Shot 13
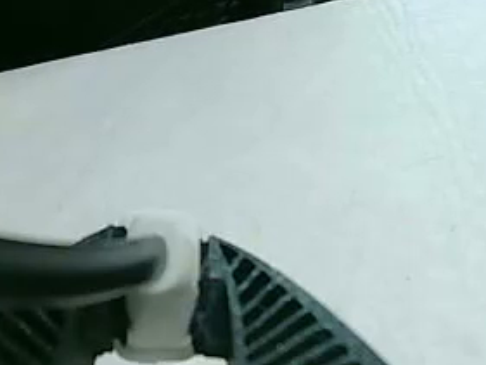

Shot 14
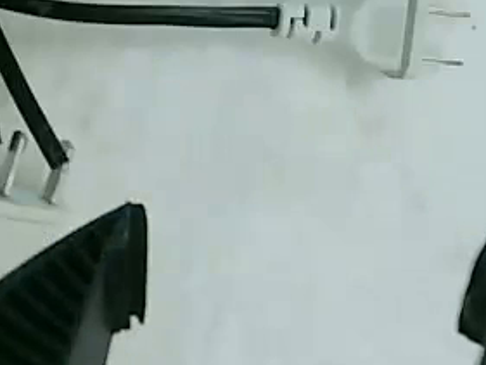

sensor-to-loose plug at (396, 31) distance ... 8.1 inches
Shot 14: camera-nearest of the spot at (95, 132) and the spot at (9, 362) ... the spot at (9, 362)
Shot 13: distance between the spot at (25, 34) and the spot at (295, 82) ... 13.1 inches
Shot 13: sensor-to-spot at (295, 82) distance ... 15.4 inches
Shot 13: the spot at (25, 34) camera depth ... 25.2 inches
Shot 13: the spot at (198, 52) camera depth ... 16.9 inches
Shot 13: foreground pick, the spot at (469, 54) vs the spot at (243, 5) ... the spot at (469, 54)
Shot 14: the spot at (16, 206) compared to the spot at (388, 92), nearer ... the spot at (16, 206)
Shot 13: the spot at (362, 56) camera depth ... 15.7 inches
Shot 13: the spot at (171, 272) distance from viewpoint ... 4.7 inches
